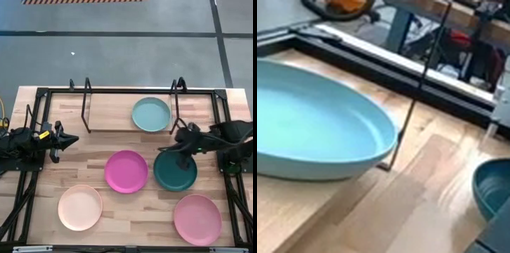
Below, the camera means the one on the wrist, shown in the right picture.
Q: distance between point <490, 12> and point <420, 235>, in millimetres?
about 1515 mm

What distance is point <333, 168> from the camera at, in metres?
about 0.403 m

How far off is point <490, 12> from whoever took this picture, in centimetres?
about 187.3 cm

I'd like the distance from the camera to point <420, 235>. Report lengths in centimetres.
about 48.4 cm

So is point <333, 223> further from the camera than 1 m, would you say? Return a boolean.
false

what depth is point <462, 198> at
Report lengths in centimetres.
about 56.7 cm

